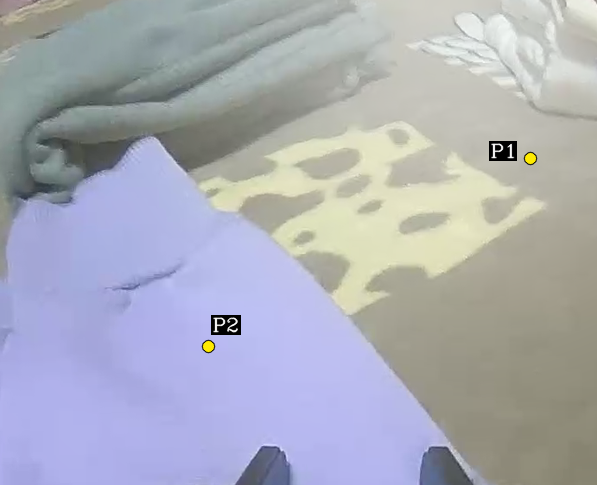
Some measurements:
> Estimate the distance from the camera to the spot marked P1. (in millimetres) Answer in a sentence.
It's roughly 282 millimetres from the lens.
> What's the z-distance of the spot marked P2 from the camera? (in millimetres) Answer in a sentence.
The depth is 173 millimetres.
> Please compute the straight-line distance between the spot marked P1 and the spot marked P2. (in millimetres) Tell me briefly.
Roughly 183 millimetres.
